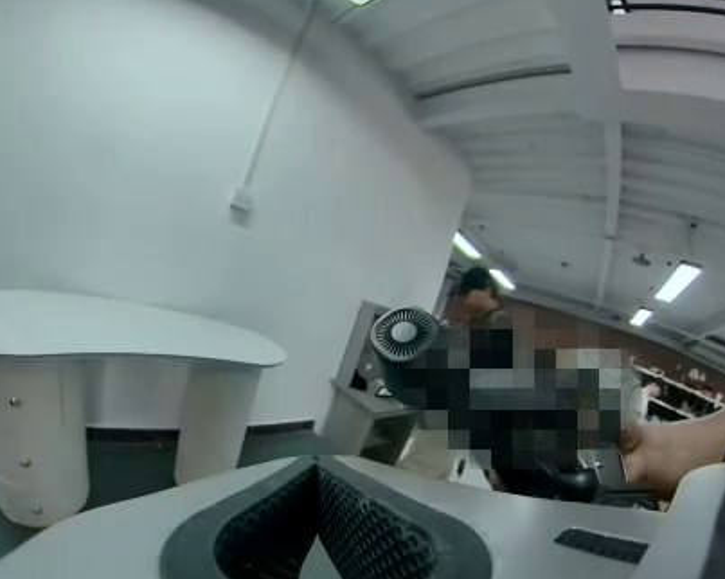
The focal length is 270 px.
> Who's farther from the camera here, point (403, 293) or point (315, 87)?
point (403, 293)
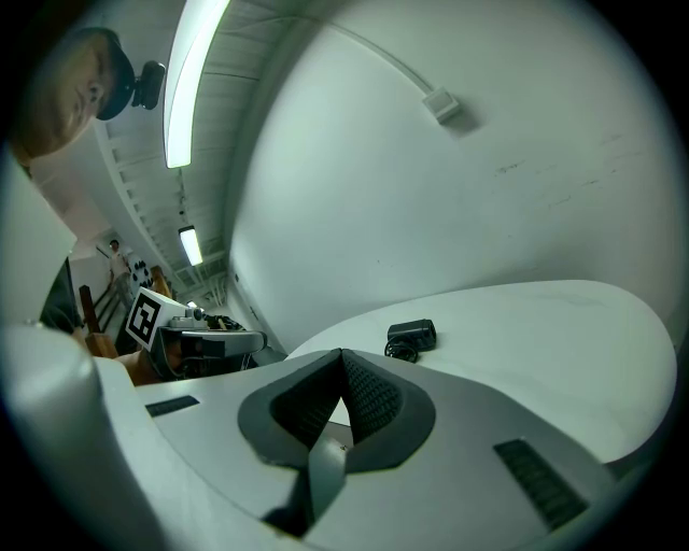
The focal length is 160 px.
> Who's farther from the camera here, point (200, 239) or point (480, 329)?
point (200, 239)
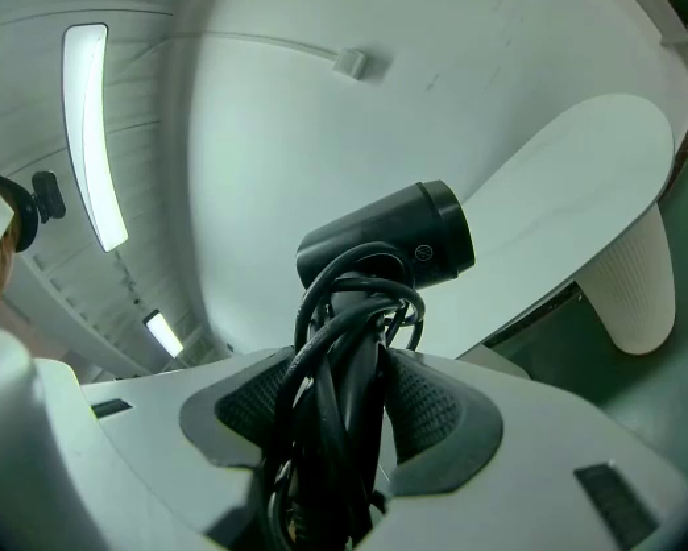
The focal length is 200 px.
> Who's farther from the camera here, point (208, 224) or point (294, 215)?
point (208, 224)
